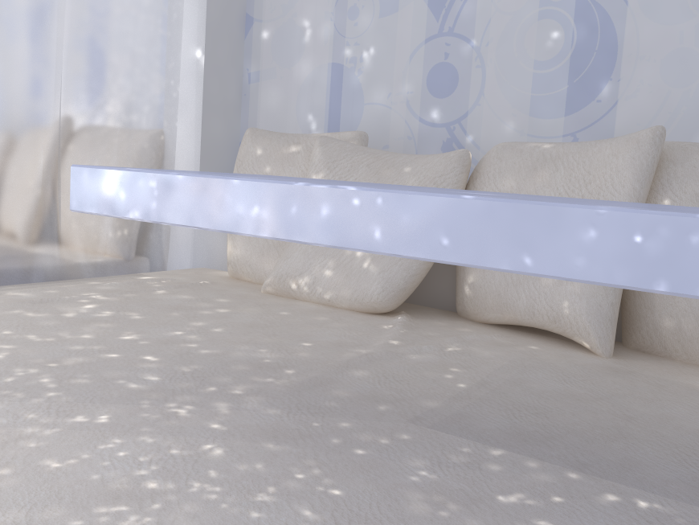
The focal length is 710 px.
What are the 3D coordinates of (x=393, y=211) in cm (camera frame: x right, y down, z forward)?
(4, -5, 70)

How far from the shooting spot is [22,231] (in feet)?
6.94

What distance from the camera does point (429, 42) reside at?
7.35 ft

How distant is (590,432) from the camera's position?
106 cm

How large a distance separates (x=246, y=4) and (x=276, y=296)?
4.08ft

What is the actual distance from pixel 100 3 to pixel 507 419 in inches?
72.9

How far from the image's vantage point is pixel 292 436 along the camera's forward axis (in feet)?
3.13

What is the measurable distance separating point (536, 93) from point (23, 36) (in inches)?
58.5

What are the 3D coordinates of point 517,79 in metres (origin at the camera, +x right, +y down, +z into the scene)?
(0.50, -0.54, 2.08)

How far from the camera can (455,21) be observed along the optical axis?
2.19 metres

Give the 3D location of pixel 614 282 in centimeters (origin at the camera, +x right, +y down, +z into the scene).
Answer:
(22, 2, 59)

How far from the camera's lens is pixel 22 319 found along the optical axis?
1555mm

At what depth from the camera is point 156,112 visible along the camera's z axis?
2.47m

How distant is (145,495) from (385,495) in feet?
0.85

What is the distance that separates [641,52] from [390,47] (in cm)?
79

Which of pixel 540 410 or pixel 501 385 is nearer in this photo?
pixel 540 410

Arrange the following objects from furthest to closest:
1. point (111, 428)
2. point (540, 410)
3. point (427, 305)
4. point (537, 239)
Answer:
point (427, 305)
point (540, 410)
point (111, 428)
point (537, 239)

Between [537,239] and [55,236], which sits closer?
[537,239]

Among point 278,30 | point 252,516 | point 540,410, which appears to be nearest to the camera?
point 252,516

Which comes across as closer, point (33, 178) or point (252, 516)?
point (252, 516)

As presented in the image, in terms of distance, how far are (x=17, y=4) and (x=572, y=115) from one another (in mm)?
1604

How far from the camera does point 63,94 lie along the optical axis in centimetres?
219

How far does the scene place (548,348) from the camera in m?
1.57
